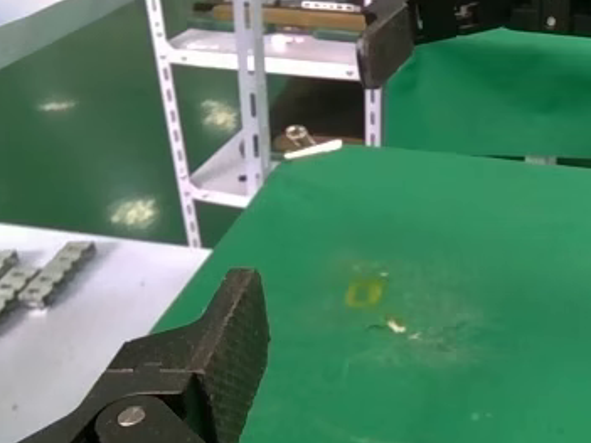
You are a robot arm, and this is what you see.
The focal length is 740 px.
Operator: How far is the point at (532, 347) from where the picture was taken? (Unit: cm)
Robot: around 56 cm
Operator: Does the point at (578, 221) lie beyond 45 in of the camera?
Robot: no
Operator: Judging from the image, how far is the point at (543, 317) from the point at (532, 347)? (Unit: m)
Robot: around 0.04 m
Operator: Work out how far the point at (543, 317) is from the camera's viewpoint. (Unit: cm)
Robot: around 59 cm
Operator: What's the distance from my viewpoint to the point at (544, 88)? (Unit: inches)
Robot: around 48 in
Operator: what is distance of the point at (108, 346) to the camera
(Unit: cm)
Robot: around 74 cm
